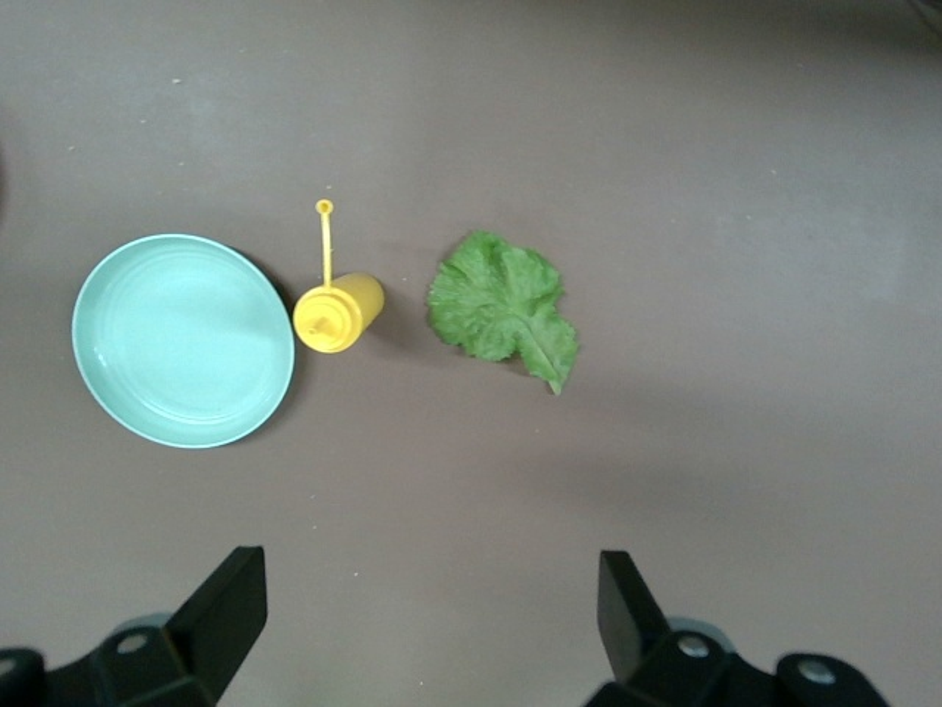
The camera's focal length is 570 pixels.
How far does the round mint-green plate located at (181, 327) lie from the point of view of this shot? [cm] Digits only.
53.0
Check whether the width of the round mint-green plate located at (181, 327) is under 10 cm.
no
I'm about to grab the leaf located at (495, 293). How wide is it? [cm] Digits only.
14.1
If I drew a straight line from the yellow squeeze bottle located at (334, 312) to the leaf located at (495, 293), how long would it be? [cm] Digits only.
17.3
